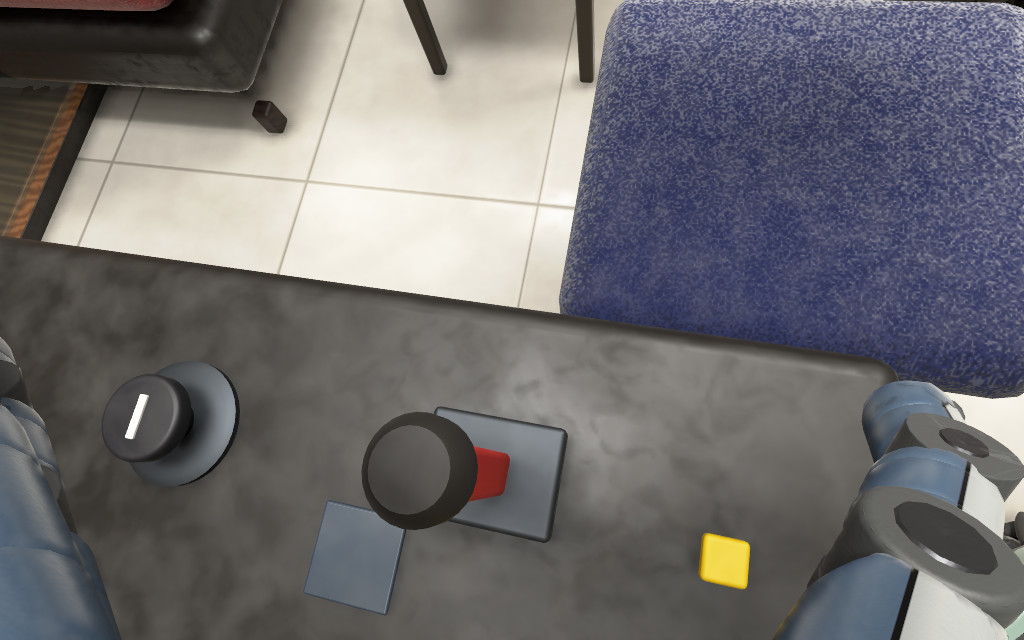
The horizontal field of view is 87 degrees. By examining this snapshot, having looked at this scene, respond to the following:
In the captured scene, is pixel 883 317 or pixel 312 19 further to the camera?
pixel 312 19

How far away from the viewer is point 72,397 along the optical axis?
428 millimetres

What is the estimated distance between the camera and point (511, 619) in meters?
0.34

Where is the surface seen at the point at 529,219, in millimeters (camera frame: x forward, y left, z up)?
(1247, -40, 232)

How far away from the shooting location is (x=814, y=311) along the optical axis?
560 mm

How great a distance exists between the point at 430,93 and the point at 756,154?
0.99 meters

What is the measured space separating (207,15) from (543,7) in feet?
2.59

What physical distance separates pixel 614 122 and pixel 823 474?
47.4 centimetres

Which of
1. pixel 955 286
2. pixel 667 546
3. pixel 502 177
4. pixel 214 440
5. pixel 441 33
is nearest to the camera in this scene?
pixel 667 546

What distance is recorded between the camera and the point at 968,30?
0.62 metres

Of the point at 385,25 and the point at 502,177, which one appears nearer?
the point at 502,177

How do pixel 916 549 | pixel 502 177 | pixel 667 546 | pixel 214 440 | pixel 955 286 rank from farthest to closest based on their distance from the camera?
1. pixel 502 177
2. pixel 955 286
3. pixel 214 440
4. pixel 667 546
5. pixel 916 549

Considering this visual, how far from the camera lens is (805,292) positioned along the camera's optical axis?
0.57 metres

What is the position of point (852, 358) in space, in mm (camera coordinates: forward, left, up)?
(351, -221, -25)

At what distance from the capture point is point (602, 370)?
36.8 centimetres

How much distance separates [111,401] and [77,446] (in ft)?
0.27

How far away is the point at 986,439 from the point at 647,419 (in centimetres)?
25.7

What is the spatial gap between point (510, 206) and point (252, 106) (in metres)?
0.80

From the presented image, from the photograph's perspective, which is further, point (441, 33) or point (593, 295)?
point (441, 33)

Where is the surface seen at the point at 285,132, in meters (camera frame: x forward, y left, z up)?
(1.428, 0.597, 0.495)

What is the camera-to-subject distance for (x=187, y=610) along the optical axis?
0.37 meters

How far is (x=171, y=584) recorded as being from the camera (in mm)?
374

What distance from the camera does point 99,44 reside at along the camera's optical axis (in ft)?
3.75
